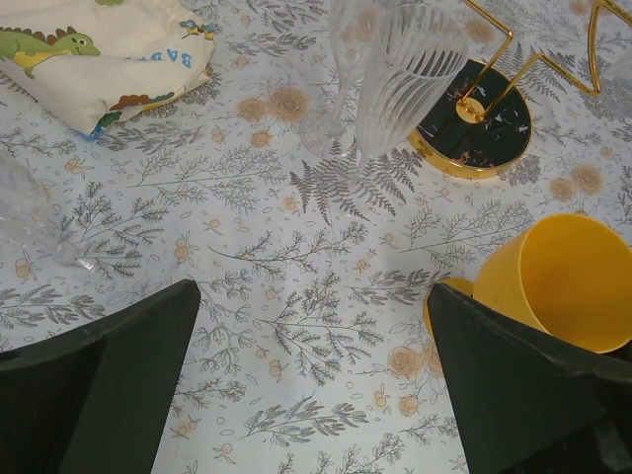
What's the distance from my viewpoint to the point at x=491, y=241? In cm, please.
About 41.3 centimeters.
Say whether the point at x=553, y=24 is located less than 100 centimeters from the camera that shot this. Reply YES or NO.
YES.
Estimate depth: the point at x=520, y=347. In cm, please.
The depth is 8.6 centimeters.
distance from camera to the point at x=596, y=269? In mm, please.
Around 256 millimeters.
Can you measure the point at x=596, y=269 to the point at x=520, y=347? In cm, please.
It comes to 22.3 centimeters.
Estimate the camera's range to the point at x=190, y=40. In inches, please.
The camera is 15.3 inches from the point at x=190, y=40.
